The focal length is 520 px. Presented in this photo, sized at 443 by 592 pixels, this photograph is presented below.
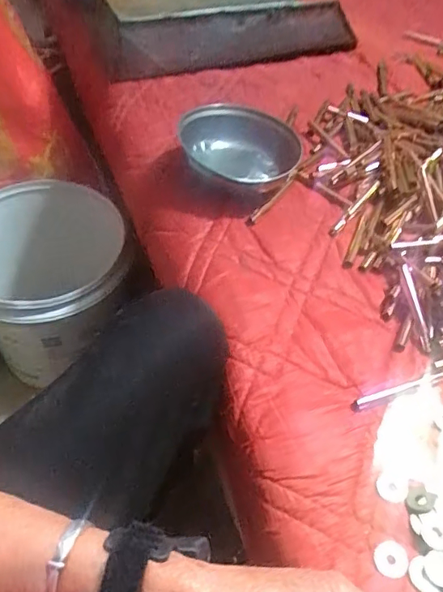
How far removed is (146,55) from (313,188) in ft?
1.128

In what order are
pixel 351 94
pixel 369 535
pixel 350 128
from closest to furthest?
1. pixel 369 535
2. pixel 350 128
3. pixel 351 94

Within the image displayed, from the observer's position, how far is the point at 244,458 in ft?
1.336

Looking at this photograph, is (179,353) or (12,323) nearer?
(179,353)

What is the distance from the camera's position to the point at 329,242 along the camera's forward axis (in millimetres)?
568

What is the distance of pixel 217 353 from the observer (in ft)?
1.430

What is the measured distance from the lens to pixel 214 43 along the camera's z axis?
2.388 feet

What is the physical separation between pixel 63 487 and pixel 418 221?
44.4 centimetres

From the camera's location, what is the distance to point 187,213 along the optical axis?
0.572 metres

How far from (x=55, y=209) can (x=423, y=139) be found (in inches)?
23.42

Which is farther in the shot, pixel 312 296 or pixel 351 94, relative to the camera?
pixel 351 94

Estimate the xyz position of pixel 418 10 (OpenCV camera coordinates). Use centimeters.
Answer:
(37.0, -53.7, 99.3)

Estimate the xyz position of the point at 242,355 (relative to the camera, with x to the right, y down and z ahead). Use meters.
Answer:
(0.019, 0.053, 0.460)

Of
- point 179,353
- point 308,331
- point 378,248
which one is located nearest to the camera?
point 179,353

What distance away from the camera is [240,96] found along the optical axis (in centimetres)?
77.1

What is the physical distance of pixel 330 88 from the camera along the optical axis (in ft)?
2.495

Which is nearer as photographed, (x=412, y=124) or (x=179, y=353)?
(x=179, y=353)

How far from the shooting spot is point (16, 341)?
0.781m

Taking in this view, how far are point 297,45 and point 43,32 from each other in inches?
41.14

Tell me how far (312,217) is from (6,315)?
0.438 metres

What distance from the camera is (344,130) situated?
0.689m

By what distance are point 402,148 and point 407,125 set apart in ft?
0.196

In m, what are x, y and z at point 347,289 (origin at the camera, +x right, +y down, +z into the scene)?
(0.129, -0.006, 0.530)
